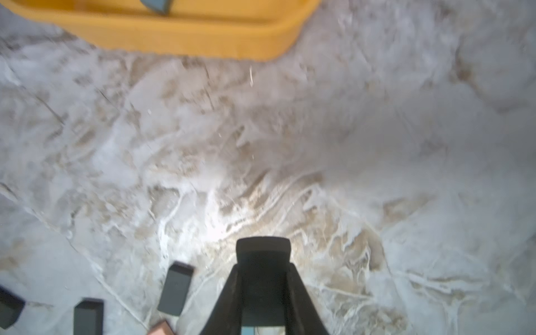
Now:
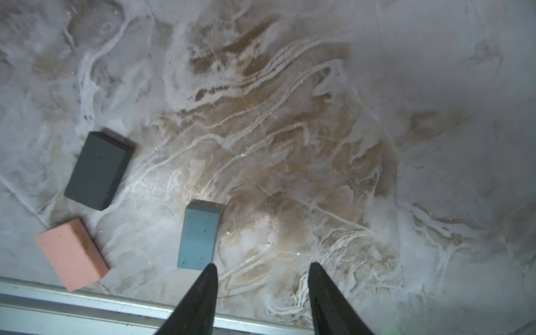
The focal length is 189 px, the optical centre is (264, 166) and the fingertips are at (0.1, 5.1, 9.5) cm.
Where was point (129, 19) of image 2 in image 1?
[182, 195]
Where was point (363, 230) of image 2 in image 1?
[367, 299]
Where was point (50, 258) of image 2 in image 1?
out of view
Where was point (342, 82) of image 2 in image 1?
[322, 196]
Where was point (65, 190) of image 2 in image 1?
[157, 306]
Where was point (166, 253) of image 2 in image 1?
out of view
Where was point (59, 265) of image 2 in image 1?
out of view
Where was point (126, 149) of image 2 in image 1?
[189, 274]
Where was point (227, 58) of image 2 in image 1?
[242, 202]
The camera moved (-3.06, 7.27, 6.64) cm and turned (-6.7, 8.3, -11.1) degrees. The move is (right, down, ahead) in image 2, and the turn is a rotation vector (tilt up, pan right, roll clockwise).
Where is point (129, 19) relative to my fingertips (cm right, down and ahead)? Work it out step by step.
In image 1: (182, 195)
Lens distortion: small, but non-square pixels can throw off triangulation
Depth ≈ 11.8 cm
Right of the camera ≈ -8.5 cm
Down from the camera ≈ -8.6 cm
Offset = (right, down, depth) - fingertips = (-8.5, -8.6, 11.8) - (0.1, 5.1, 9.5) = (-8.6, -13.7, 2.3) cm
If I closed now, would that point be between the fingertips? no
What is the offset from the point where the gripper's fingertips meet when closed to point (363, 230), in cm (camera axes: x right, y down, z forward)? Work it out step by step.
In image 1: (367, 299)
Lens distortion: small
Corrected for the turn = (367, 299) rotated by (6.7, -8.3, 11.1) degrees = (307, 275)
Shift in x = 307 - 363 = -56 px
Pixels from centre = 307 - 264 = 43 px
Depth = (focal length · move right - pixels from centre · move ahead) / shift = (189 · (-3.06) - 43 · 6.64) / (-56) = (-578.34 - 285.52) / (-56) = -863.86 / (-56) = 15.4 cm
Right of the camera ≈ 8.1 cm
Down from the camera ≈ 4.9 cm
Offset = (right, down, depth) - fingertips = (8.1, 4.9, 15.4) - (0.1, 5.1, 9.5) = (8.0, -0.2, 5.9) cm
If I closed now, would that point be between the fingertips? no
